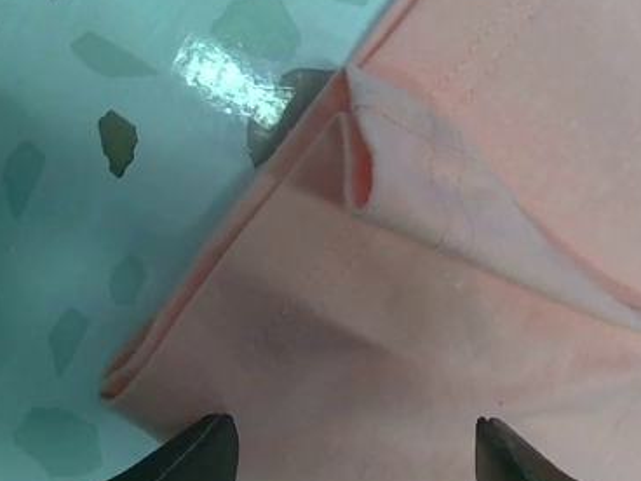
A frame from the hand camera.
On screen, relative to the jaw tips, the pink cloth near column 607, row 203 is higher.
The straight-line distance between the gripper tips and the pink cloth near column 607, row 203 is 96 millimeters.
